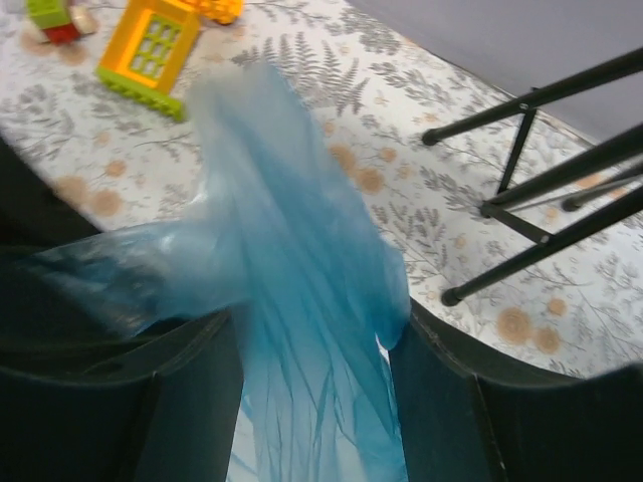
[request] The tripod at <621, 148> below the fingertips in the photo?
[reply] No.
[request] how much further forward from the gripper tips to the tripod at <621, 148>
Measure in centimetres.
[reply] 13.0 centimetres ahead.
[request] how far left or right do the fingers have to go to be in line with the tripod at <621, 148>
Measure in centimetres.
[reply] Estimate: 19.4 centimetres right.
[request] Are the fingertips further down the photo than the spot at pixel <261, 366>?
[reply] No.
